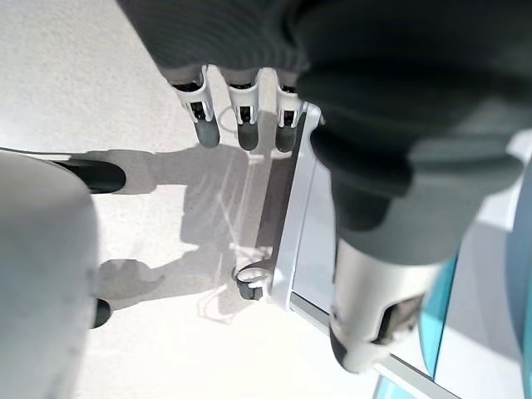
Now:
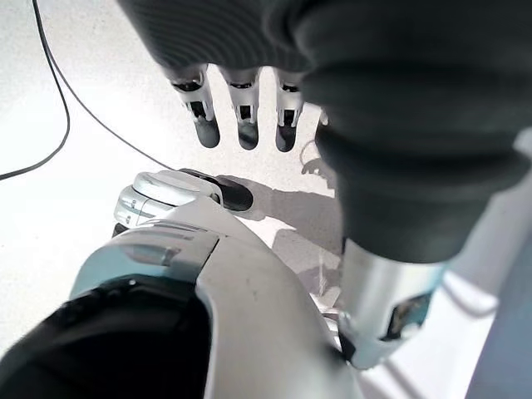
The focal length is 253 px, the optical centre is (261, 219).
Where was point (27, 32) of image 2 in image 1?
out of view
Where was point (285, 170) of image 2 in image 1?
[151, 135]
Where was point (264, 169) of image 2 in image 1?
[125, 137]
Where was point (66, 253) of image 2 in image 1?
out of view
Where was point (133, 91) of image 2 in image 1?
out of view
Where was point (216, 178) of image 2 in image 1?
[64, 160]
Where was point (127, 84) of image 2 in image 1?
out of view
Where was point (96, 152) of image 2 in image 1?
out of view
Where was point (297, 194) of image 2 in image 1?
[174, 159]
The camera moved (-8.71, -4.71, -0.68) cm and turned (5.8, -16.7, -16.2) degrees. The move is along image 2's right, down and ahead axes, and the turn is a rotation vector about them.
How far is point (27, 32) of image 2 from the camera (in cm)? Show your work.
Match in image 1: out of view, so can't triangulate
Estimated depth ≈ 54.5 cm
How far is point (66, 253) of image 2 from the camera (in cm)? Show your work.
Match in image 1: out of view, so can't triangulate
Estimated depth ≈ 61.8 cm
